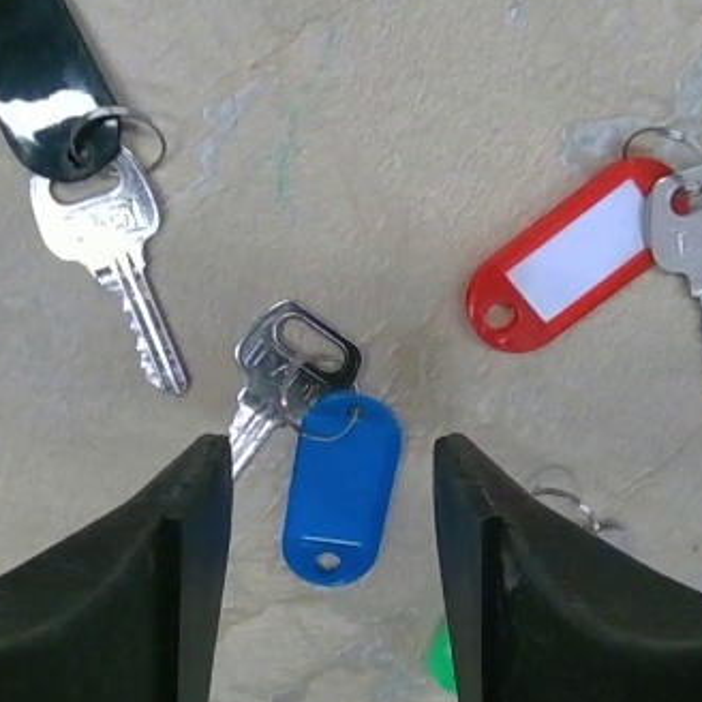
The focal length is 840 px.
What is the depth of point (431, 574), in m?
0.20
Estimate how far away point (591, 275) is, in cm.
16.6
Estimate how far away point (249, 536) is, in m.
0.19
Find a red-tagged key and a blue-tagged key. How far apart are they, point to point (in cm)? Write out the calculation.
Red-tagged key: at (583, 253), depth ~ 16.5 cm
Blue-tagged key: at (349, 446), depth ~ 18.0 cm
Difference in the image plane ~ 6.0 cm
Depth difference = 18.0 - 16.5 = 1.5 cm
Straight-line distance = sqrt(difference in the image plane**2 + depth difference**2) = sqrt(6.0**2 + 1.5**2) = 6.2 cm
